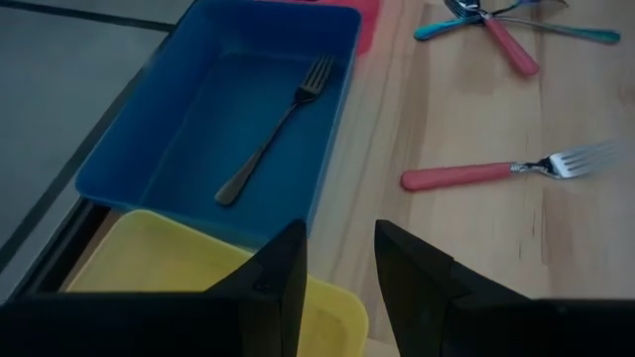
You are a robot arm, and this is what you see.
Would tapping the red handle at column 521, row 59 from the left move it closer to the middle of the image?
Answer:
no
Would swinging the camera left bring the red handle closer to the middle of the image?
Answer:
no
